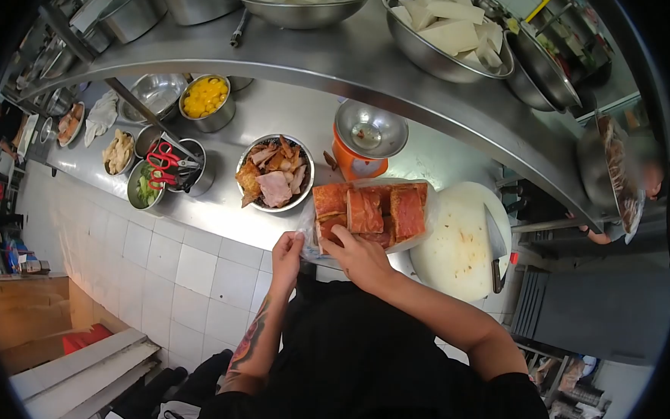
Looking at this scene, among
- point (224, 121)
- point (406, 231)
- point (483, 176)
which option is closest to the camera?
point (406, 231)

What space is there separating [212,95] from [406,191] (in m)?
0.626

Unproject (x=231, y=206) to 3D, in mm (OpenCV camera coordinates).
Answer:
(-306, -11, 647)

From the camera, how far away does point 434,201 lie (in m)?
0.525

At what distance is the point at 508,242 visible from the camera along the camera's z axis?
0.624 meters

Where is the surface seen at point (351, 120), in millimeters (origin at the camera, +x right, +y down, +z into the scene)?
(42, -220, 555)

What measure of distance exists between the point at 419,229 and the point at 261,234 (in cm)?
43.1

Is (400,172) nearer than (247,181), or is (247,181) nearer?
(247,181)

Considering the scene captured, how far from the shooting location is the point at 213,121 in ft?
2.064

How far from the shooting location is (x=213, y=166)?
660 millimetres

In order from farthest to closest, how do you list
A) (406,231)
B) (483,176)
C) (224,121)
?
1. (483,176)
2. (224,121)
3. (406,231)

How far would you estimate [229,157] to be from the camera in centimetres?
69.5

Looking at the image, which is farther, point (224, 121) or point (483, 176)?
point (483, 176)

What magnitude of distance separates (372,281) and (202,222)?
0.539 m

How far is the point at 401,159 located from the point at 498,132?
0.494 metres

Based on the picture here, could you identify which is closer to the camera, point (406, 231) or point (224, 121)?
point (406, 231)

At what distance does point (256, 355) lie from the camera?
38.6cm

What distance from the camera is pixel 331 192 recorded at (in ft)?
1.729

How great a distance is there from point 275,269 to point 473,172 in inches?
29.27

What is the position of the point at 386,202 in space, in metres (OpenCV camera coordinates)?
(0.121, -0.017, 0.547)

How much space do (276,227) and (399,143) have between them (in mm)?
403

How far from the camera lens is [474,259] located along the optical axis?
60.0cm

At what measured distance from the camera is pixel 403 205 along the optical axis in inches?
19.87
